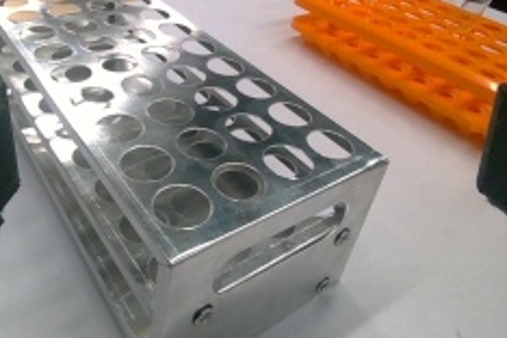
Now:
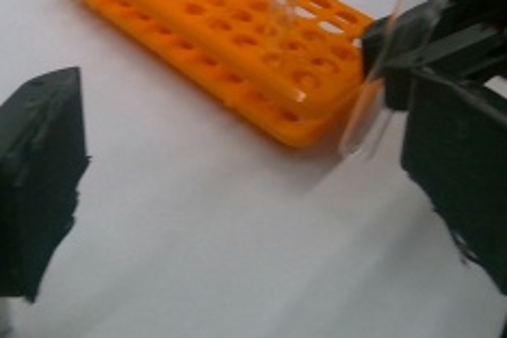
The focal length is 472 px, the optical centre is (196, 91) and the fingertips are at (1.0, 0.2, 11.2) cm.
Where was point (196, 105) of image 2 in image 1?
[434, 132]
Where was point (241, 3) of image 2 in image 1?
[472, 44]
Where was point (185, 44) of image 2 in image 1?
[418, 79]
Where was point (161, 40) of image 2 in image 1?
[395, 75]
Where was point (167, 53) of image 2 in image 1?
[405, 86]
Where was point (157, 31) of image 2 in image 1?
[388, 68]
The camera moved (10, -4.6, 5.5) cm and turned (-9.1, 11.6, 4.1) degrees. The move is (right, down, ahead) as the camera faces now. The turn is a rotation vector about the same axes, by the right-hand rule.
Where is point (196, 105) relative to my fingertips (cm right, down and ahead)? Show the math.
Match in image 1: (434, 132)
Lens distortion: small
Without the rotation = (434, 132) rotated by (9.1, -11.6, -4.1) degrees = (324, 44)
Shift in x = 324 - 196 = 128 px
Pixels from centre = 324 - 196 = 128 px
Depth = (focal length · move right - pixels from centre · move ahead) / shift = (472 · 10 - 128 · 5.5) / 128 = (4720 - 704) / 128 = 4016 / 128 = 31.4 cm
Right of the camera = (x - centre x) · depth / focal length = (196 - 196) · 31.4 / 472 = 0.0 cm
Down from the camera = (y - centre y) · depth / focal length = (105 - 91) · 31.4 / 472 = 0.9 cm
From the fingertips = (right, down, depth) - fingertips = (0.0, 0.9, 31.4) - (1.0, 0.2, 11.2) = (-1.0, 0.7, 20.2) cm
Is that point where the fingertips would close? no
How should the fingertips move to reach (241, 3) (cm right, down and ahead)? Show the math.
Match in image 1: (472, 44)
Lens distortion: small
Without the rotation = (472, 44) rotated by (9.1, -11.6, -4.1) degrees = (356, -41)
Shift in x = 356 - 241 = 115 px
Pixels from centre = 356 - 196 = 160 px
Depth = (focal length · move right - pixels from centre · move ahead) / shift = (472 · 10 - 160 · 5.5) / 115 = (4720 - 880) / 115 = 3840 / 115 = 33.4 cm
Right of the camera = (x - centre x) · depth / focal length = (241 - 196) · 33.4 / 472 = 3.2 cm
Down from the camera = (y - centre y) · depth / focal length = (3 - 91) · 33.4 / 472 = -6.2 cm
From the fingertips = (right, down, depth) - fingertips = (3.2, -6.2, 33.4) - (1.0, 0.2, 11.2) = (2.2, -6.4, 22.2) cm
Is that point where the fingertips would close? no
